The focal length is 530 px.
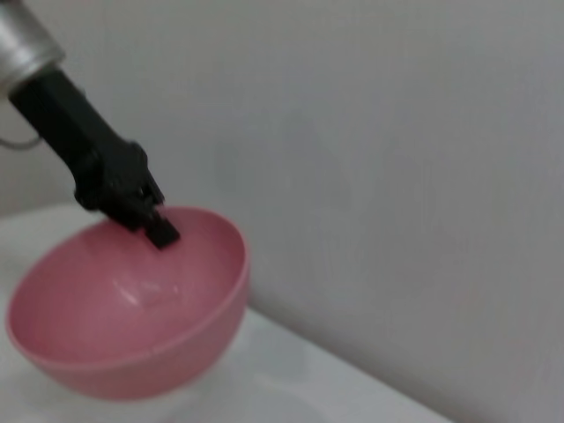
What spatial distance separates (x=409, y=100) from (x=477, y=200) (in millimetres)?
101

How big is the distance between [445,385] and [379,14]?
0.355 m

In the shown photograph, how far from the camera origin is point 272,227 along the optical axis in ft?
1.997

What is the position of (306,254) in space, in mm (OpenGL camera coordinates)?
(20, -46, -588)

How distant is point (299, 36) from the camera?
0.496 metres

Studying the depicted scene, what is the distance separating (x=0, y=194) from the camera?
0.893m

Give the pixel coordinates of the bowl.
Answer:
(124, 309)

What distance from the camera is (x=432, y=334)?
522 mm

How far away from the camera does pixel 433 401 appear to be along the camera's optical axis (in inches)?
21.72

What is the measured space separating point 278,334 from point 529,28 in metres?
0.381

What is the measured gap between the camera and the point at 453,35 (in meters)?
0.415

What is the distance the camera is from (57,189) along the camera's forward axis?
35.09 inches

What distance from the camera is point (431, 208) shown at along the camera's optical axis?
47.7cm

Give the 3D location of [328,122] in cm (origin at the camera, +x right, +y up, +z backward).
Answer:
(3.9, 8.6, -51.0)

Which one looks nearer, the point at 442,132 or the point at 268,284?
the point at 442,132

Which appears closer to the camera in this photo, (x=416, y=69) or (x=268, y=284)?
(x=416, y=69)

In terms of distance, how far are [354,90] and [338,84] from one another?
1.7cm

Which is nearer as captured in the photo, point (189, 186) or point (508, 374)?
point (508, 374)
